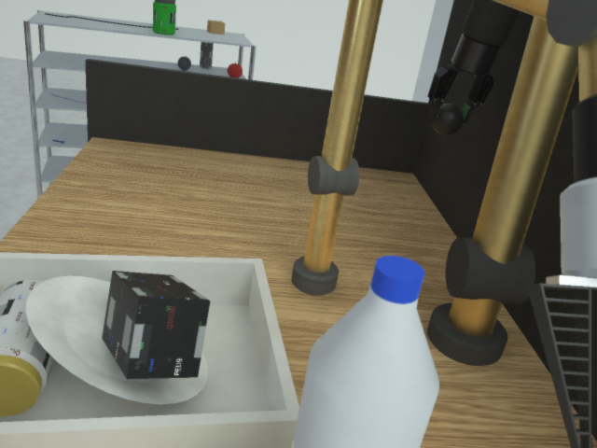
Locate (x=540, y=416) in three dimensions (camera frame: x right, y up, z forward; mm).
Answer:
(304, -242, 679)

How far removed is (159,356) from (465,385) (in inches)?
16.18

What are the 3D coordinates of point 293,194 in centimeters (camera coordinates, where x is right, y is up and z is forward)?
(-1.1, 6.5, 119.5)

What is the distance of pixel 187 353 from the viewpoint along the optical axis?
53.6cm

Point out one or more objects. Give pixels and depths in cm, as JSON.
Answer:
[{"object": "box", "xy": [155, 326], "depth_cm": 51.7}]

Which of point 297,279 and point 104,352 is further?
point 297,279

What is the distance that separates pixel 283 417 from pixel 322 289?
338 mm

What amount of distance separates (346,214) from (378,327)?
32.34 inches

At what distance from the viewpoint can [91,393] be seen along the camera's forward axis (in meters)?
0.605

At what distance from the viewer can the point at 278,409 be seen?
56.7 cm

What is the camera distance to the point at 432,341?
0.775 metres

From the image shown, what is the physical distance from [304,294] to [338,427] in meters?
0.512

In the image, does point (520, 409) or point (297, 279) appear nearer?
point (520, 409)

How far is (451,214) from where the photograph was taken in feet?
3.802

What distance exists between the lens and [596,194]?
32.6cm

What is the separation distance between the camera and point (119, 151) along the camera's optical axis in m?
1.276

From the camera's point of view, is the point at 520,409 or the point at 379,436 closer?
the point at 379,436

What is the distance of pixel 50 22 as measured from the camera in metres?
1.960
